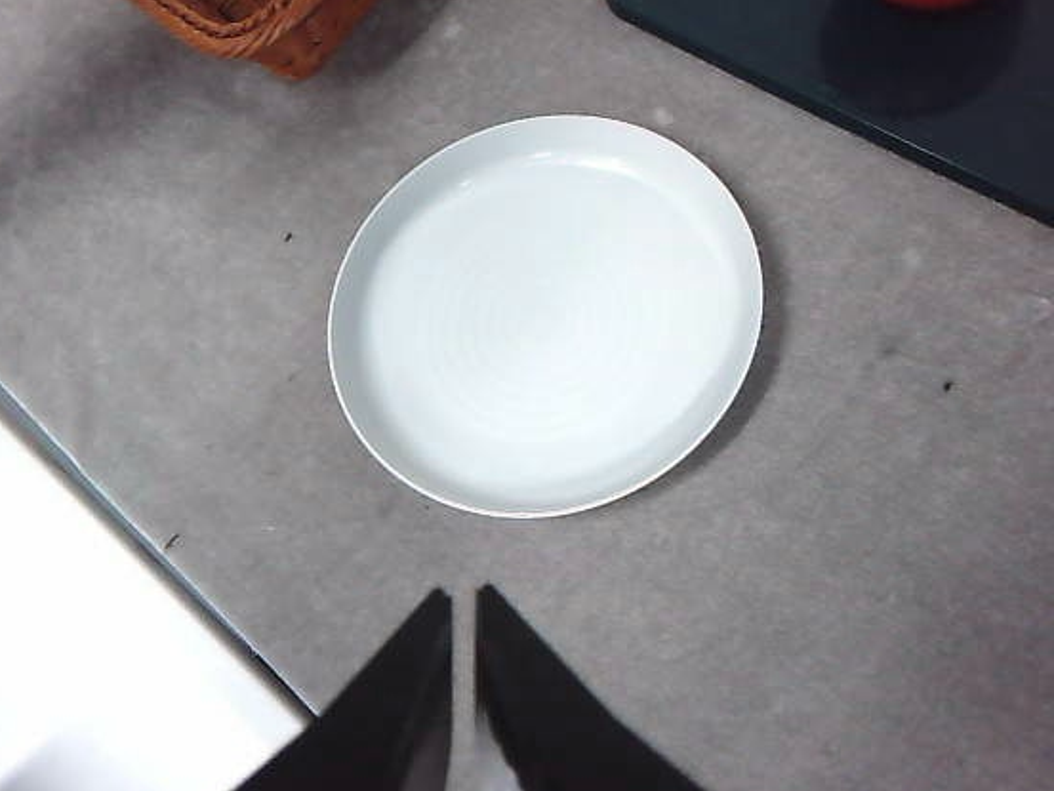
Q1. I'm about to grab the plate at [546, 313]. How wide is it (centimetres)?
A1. ~18.4 centimetres

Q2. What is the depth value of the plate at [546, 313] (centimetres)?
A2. ~37.5 centimetres

